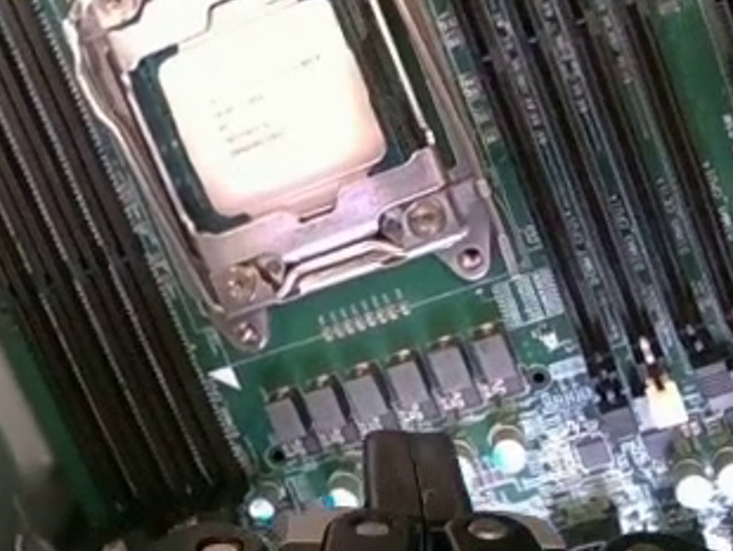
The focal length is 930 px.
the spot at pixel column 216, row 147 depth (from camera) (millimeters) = 204
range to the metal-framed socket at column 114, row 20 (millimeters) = 201
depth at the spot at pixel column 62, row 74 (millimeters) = 210
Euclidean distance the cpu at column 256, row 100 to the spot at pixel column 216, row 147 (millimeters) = 14
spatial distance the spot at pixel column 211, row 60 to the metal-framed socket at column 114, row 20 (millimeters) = 24
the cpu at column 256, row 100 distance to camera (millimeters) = 200
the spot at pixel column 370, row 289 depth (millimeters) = 216
